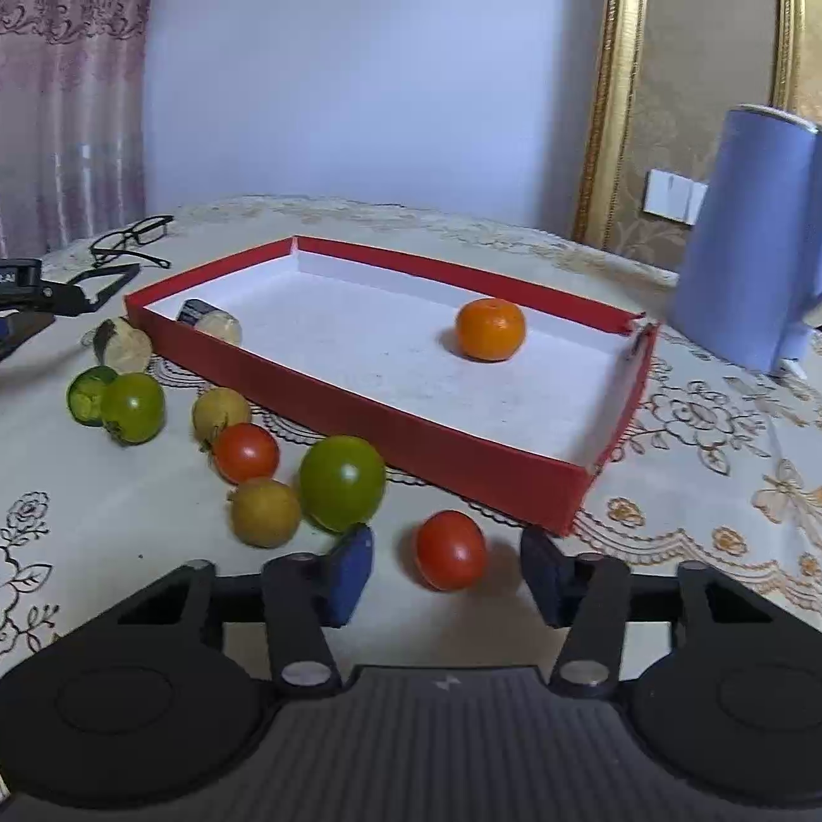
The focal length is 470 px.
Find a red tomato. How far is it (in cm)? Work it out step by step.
Pixel: (450, 551)
Opposite edges: (443, 511), (458, 591)
Size in the image = sqrt((458 - 443)^2 + (591 - 511)^2) = 81 px
Real size ≈ 2.8 cm
Distance = focal length * real size / size in the image = 470 * 2.8 / 81 = 16.2 cm
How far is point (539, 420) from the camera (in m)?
0.248
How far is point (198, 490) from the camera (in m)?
0.182
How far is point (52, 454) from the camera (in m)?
0.183
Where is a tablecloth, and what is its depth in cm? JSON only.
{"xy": [736, 443], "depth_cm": 24.9}
